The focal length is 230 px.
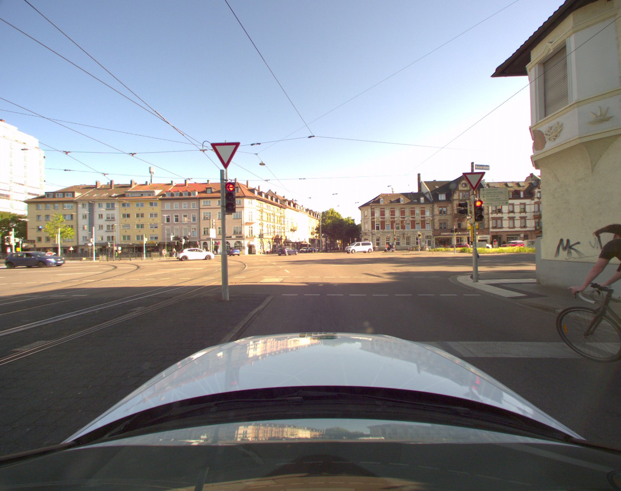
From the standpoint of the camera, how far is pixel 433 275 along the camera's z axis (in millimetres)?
11130

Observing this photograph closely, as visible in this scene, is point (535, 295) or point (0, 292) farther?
point (0, 292)

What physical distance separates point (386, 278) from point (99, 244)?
73.3 m

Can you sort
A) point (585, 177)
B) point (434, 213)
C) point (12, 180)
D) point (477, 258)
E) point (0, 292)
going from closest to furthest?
point (585, 177) → point (0, 292) → point (477, 258) → point (434, 213) → point (12, 180)

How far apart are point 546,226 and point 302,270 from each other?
10.4 metres

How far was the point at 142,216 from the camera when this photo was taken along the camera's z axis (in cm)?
5836

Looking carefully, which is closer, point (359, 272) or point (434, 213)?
point (359, 272)

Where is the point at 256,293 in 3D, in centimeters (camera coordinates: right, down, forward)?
(-179, 150, 713)

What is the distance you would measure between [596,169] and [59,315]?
13134 mm

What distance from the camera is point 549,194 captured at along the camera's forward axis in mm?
7278

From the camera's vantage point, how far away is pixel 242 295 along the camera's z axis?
696 centimetres

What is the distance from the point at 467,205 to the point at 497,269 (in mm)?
6743

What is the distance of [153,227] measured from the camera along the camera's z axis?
5854 centimetres

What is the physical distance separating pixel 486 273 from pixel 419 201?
51.6 m

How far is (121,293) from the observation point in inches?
298

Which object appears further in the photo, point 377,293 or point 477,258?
point 477,258

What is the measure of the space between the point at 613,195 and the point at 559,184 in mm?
1417

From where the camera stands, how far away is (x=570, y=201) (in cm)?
669

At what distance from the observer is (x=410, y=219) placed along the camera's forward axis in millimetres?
57398

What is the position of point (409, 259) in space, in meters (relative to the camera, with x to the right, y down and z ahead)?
(8.78, 1.37, 21.60)

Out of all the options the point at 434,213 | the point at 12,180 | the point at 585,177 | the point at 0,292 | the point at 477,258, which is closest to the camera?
the point at 585,177

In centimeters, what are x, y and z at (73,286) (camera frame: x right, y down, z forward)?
(-976, 168, 939)

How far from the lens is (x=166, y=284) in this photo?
9332 millimetres
